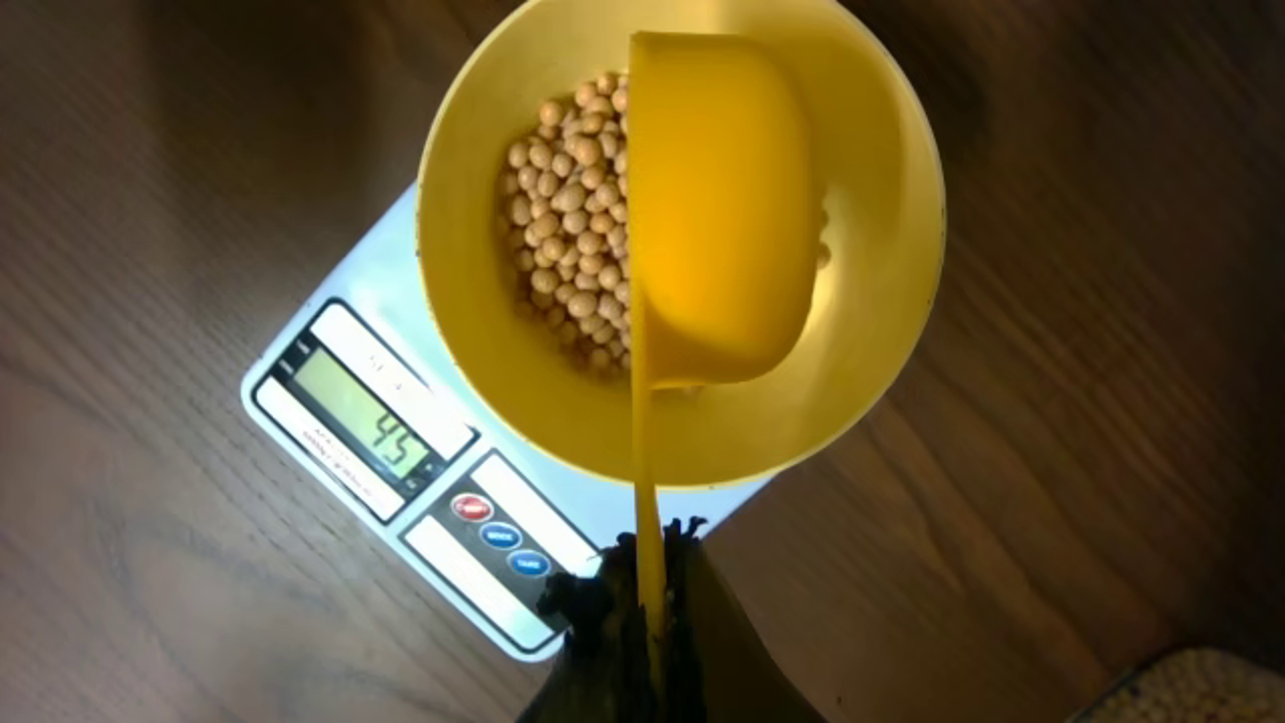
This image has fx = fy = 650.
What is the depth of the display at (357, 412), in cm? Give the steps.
Real size ≈ 5.2 cm
Endpoints: (305, 362), (414, 466)
Size in the image = sqrt((414 - 305)^2 + (466 - 362)^2) = 151 px
Depth = focal length * real size / size in the image = 650 * 5.2 / 151 = 22.4 cm
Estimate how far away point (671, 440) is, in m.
0.172
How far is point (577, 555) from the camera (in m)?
0.233
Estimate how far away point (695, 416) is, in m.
0.181
